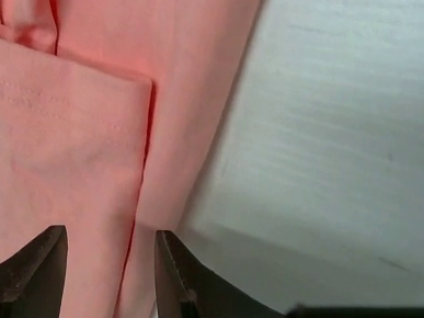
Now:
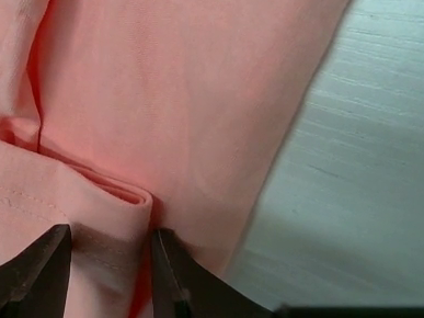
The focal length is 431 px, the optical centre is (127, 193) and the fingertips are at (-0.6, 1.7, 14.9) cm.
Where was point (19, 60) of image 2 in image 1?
out of view
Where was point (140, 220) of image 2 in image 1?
[142, 104]
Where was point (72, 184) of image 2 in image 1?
[85, 77]
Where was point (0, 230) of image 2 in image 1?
[21, 132]
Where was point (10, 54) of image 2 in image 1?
out of view
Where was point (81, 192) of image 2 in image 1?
[92, 82]
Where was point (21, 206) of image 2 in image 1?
[39, 107]
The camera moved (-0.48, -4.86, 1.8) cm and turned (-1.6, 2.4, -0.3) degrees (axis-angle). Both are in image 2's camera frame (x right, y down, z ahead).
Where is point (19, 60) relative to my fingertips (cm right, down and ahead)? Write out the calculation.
Same point in image 1: out of view, so can't triangulate
Estimated depth ≈ 14.3 cm
Right of the camera = (x - centre x) × depth / focal length = (19 - 127) × 14.3 / 431 = -3.6 cm
Down from the camera = (y - centre y) × depth / focal length = (60 - 193) × 14.3 / 431 = -4.4 cm
From the fingertips = (right, down, depth) - fingertips = (-3.6, -4.4, 14.3) - (-0.6, 1.7, 14.9) = (-3.0, -6.1, -0.6) cm
Between the fingers? no
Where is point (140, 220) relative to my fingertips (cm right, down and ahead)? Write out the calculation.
Same point in image 1: (142, 104)
Lens distortion: small
Without the rotation = (142, 104) rotated by (1.6, -2.4, 0.3) degrees = (124, 91)
Disparity in y = 91 - 220 = -129 px
Pixels from centre = 91 - 193 = -102 px
Depth = (focal length × move down - pixels from centre × move ahead) / disparity = (431 × (-4.86) - (-102) × 1.8) / (-129) = (-2094.66 - (-183.6)) / (-129) = -1911.06 / (-129) = 14.8 cm
Right of the camera = (x - centre x) × depth / focal length = (140 - 127) × 14.8 / 431 = 0.4 cm
Down from the camera = (y - centre y) × depth / focal length = (220 - 193) × 14.8 / 431 = 0.9 cm
From the fingertips = (right, down, depth) - fingertips = (0.4, 0.9, 14.8) - (-0.6, 1.7, 14.9) = (1.0, -0.8, -0.1) cm
Between the fingers? yes
